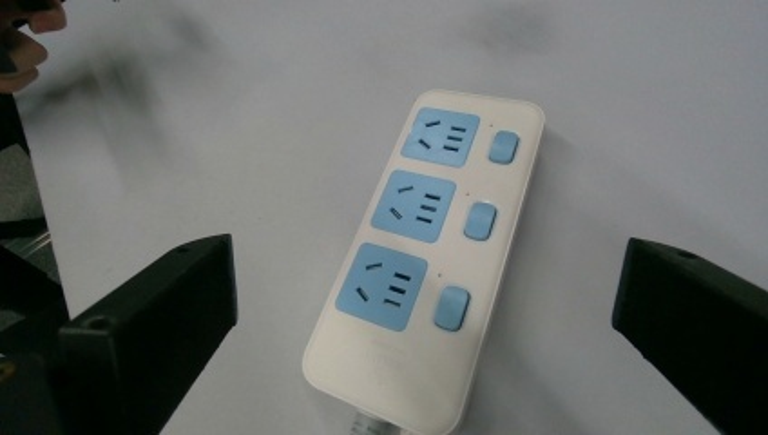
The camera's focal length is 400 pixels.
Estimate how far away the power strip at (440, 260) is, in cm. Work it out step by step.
Actual size ~ 6.9 cm
Opposite edges: (356, 236), (500, 278)
Size in pixels = sqrt((500 - 356)**2 + (278 - 236)**2) = 150 px
Depth = focal length * actual size / size in pixels = 400 * 6.9 / 150 = 18.4 cm
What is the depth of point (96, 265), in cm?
26.2
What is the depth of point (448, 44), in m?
0.28
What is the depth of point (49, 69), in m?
0.39
